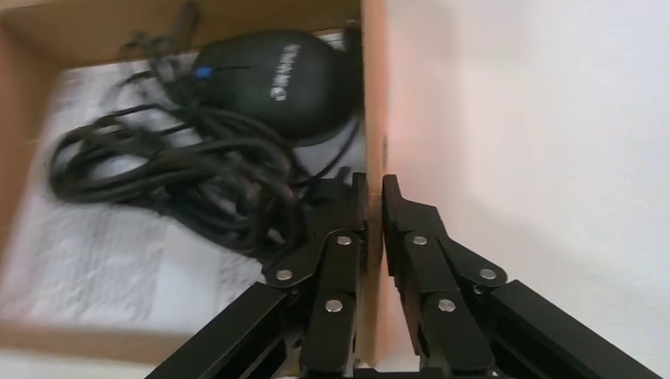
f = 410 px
Q: how far between the black mouse seen at (278,77) and the white printed sheet seen at (96,256)
[m]
A: My estimate is 0.150 m.
Q: Range to the spot at pixel (408,175), in m?
A: Roughly 0.193 m.
Q: In terms of depth, which comes first from the camera: the white printed sheet seen at (96,256) or the black mouse seen at (278,77)?
A: It's the black mouse.
Q: How far away does the spot at pixel (666,277) sit from the point where this was shot, in m?
A: Somewhere near 0.148 m.
Q: I'm wondering how far the spot at pixel (555,248) is from the spot at pixel (57,85). [m]
A: 0.309 m or so.
Q: In this picture, how far from the camera is the spot at pixel (160,15), in m?
A: 0.223 m or so.
Q: What's farther from the viewpoint: the spot at pixel (57,85) or the spot at pixel (407,36)?
A: Looks like the spot at pixel (57,85).
